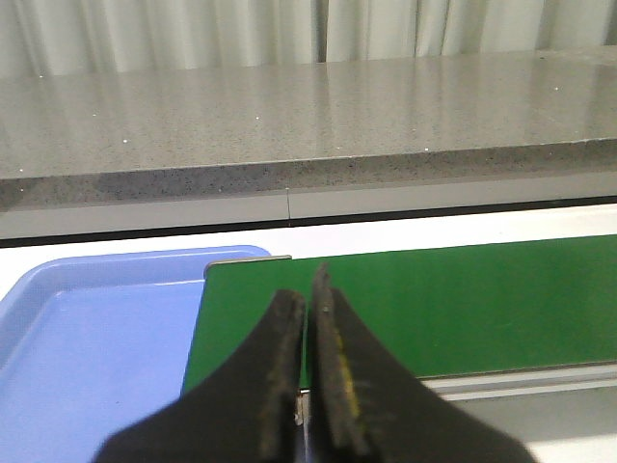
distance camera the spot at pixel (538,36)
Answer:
1111 mm
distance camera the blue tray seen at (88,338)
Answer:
450 mm
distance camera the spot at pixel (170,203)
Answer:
605 mm
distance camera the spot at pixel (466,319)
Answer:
354 mm
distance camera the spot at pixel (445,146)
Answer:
610 mm
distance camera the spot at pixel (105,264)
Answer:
513 mm
